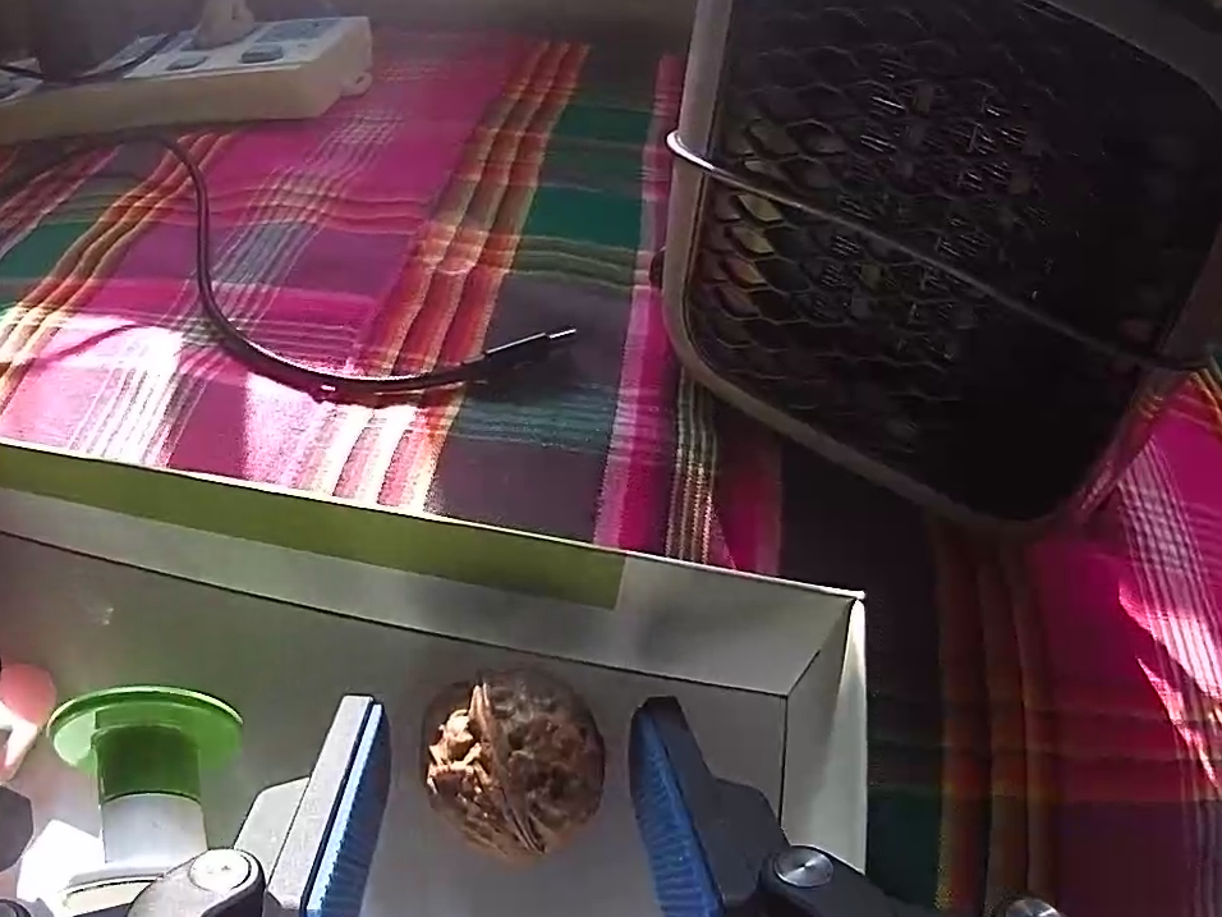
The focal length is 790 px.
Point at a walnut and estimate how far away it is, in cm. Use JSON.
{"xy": [518, 757], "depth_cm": 11.0}
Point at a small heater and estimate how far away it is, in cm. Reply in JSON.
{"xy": [979, 140], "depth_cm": 10.2}
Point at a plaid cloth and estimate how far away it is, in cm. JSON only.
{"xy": [1149, 723], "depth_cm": 12.9}
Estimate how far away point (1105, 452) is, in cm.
11.8
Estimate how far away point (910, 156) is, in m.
0.11
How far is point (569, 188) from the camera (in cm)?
25.3
